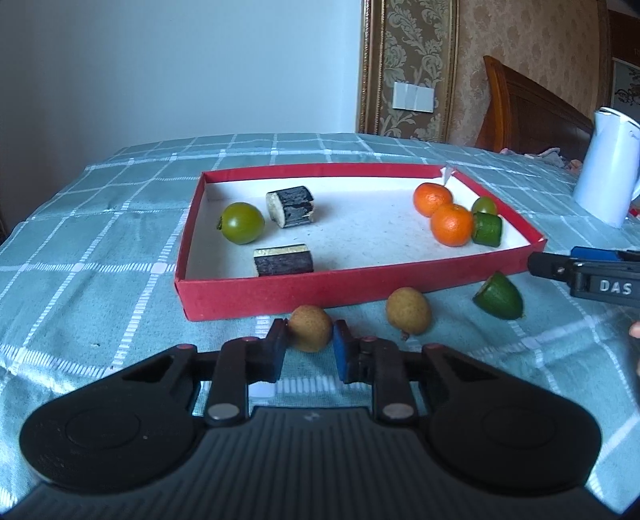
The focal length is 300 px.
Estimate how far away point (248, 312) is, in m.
0.173
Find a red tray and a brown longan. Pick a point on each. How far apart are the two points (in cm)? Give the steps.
Red tray: at (320, 288), depth ~ 17.0 cm
Brown longan: at (310, 327), depth ~ 14.2 cm
Difference in the image plane ~ 1.7 cm
Depth difference = 17.0 - 14.2 = 2.8 cm
Straight-line distance = sqrt(difference in the image plane**2 + depth difference**2) = sqrt(1.7**2 + 2.8**2) = 3.3 cm
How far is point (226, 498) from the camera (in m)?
0.035
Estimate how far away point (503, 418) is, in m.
0.050
